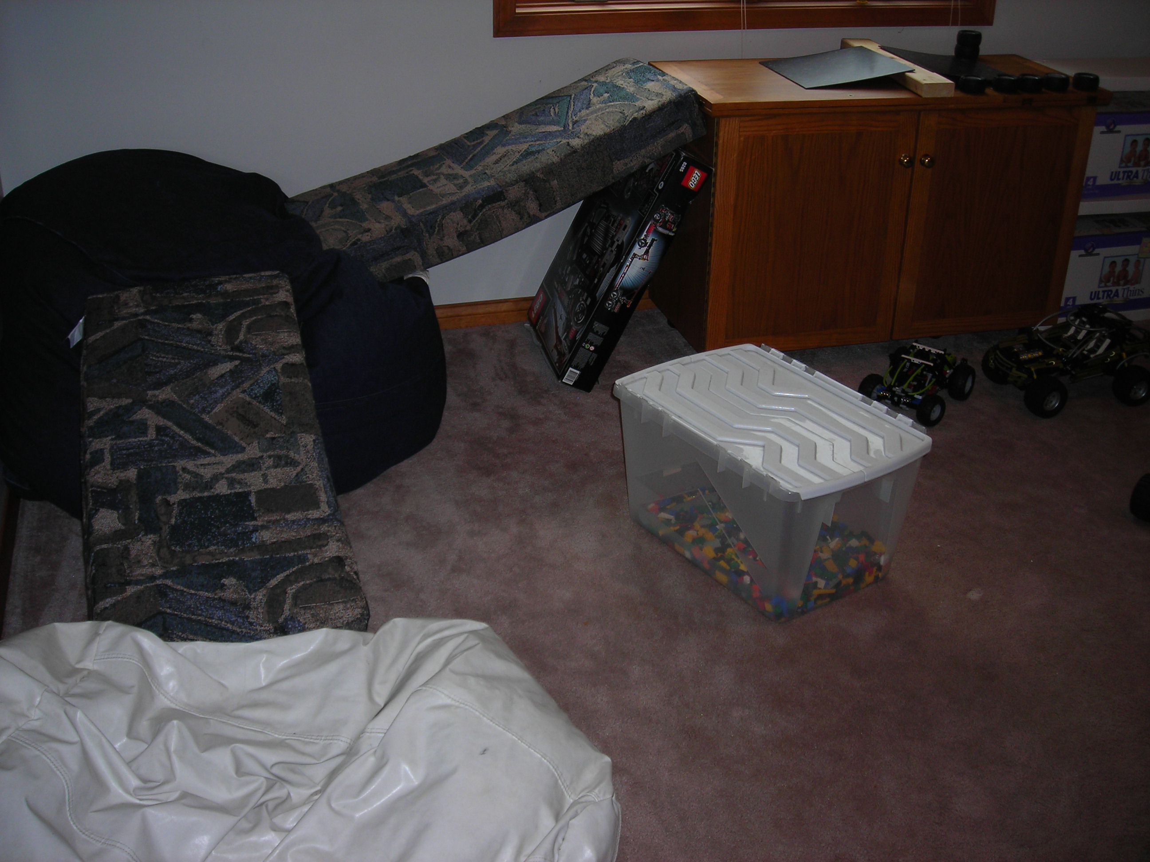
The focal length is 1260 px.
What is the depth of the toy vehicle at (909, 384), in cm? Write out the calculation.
Endpoints: (889, 354), (970, 395)
Real size ≈ 20.3 cm
Size in the image = sqrt((970 - 889)^2 + (395 - 354)^2) = 91 px
Distance = focal length * real size / size in the image = 1260 * 20.3 / 91 = 281.1 cm
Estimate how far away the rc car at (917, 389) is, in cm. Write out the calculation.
Endpoints: (889, 354), (969, 395)
Real size ≈ 20.2 cm
Size in the image = sqrt((969 - 889)^2 + (395 - 354)^2) = 90 px
Distance = focal length * real size / size in the image = 1260 * 20.2 / 90 = 282.8 cm
